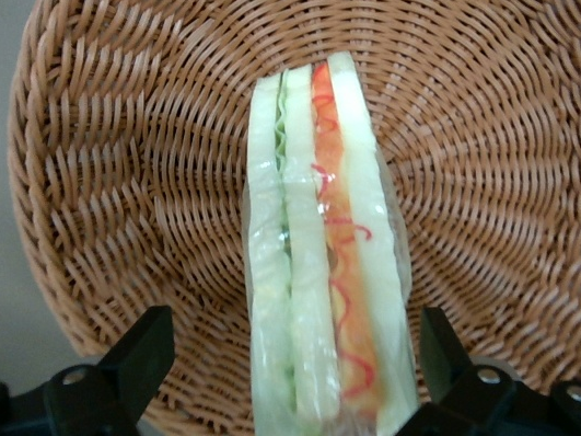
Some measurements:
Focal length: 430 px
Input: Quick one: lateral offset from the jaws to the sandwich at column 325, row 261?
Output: right: 0.4 in
